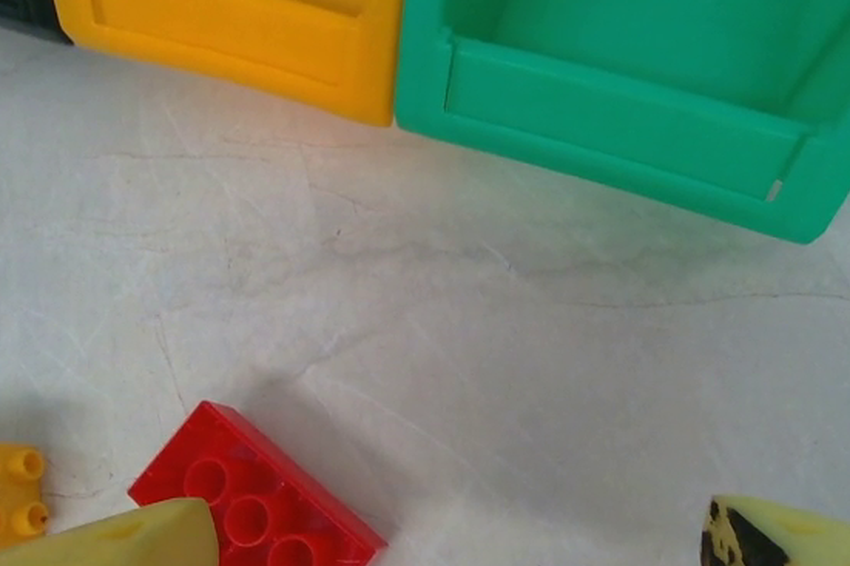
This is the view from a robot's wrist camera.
[request] If a sideways scanning beam hits the red lego seen at (295, 549) after the yellow-orange lego seen at (3, 514), is it travelling toward the right or left?
(A) left
(B) right
[reply] B
[request] In photo terms, if a rope tied to the orange bin seen at (289, 13) is pulled rightwards, does the orange bin seen at (289, 13) move away from the centre or toward the centre?
(A) away from the centre
(B) toward the centre
[reply] B
[request] From the camera's spot, on which side of the red lego seen at (295, 549) should I tell someone to look for the yellow-orange lego seen at (3, 514), right or left?
(A) left
(B) right
[reply] A
